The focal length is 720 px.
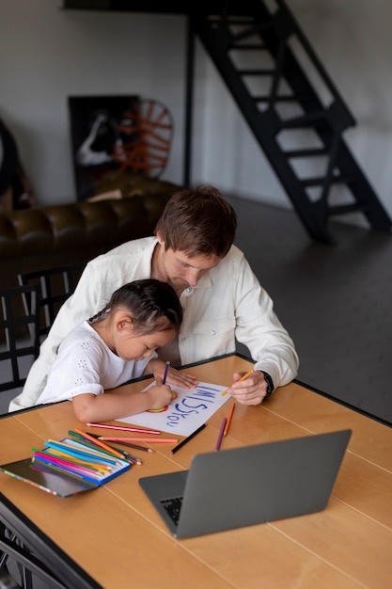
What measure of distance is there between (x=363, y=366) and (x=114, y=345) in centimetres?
267

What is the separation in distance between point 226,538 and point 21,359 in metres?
2.93

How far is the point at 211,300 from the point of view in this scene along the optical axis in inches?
98.4

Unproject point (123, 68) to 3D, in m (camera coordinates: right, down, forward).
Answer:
(-0.88, -2.74, 8.77)

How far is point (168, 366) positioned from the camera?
220 cm

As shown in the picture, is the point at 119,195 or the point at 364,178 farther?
the point at 364,178

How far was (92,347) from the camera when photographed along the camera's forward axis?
6.90 feet

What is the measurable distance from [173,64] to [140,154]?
1312 mm

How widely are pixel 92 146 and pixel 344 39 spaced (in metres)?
3.09

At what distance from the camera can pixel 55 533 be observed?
1476 mm

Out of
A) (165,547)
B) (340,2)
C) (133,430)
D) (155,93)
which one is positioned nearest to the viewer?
(165,547)

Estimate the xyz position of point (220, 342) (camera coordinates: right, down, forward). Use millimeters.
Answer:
(86, 167, 2537)

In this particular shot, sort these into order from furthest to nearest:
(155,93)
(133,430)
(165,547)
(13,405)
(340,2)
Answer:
1. (155,93)
2. (340,2)
3. (13,405)
4. (133,430)
5. (165,547)

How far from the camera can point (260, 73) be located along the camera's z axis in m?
7.80

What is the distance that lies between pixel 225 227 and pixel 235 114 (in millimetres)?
7324

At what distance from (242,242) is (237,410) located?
5.06 m

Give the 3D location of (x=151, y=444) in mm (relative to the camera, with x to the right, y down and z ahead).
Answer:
(-113, 382, 1844)

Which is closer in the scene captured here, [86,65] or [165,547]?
[165,547]

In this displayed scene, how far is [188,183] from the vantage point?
8617 mm

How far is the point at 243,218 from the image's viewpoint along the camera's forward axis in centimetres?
801

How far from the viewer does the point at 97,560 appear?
140 centimetres

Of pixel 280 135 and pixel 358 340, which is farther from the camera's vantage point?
pixel 280 135

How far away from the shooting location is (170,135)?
9.20 m
